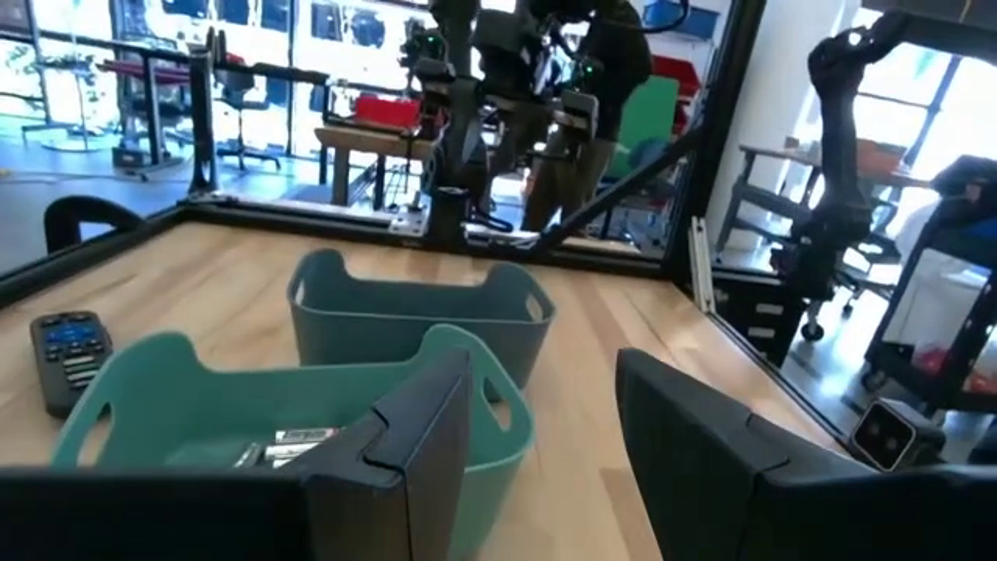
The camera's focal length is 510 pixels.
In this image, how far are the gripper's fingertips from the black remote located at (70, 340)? 0.42 metres
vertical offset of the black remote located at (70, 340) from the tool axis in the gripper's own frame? down by 0.11 metres
